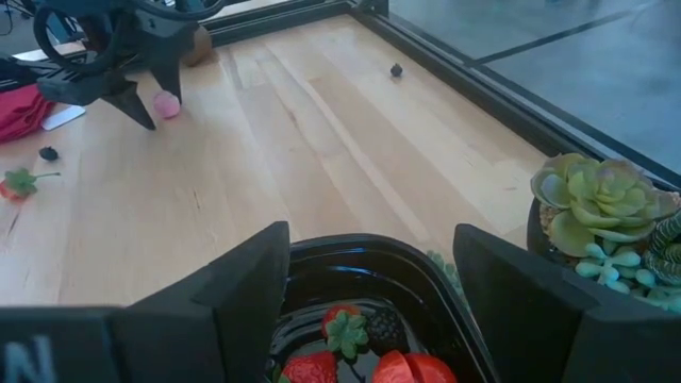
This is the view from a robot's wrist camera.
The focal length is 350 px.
To aim the arm at the red strawberry at <311, 367>, jog it 27 mm left and 105 mm down.
Taken left-right from the claw, the small dark berry at <48, 153> is located 339 mm left.
The forward distance from the fingertips along the gripper's pointing direction to the small dark berry at <48, 153> is 280 mm.
